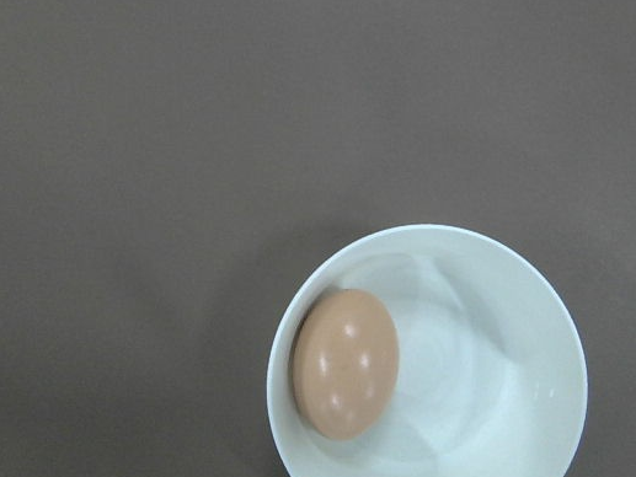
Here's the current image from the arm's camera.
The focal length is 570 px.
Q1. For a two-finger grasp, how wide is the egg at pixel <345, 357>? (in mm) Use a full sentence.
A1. A grasp on the egg at pixel <345, 357> requires a jaw opening of about 41 mm.

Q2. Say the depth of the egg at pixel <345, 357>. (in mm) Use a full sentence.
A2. The egg at pixel <345, 357> has a depth from the camera of 218 mm.

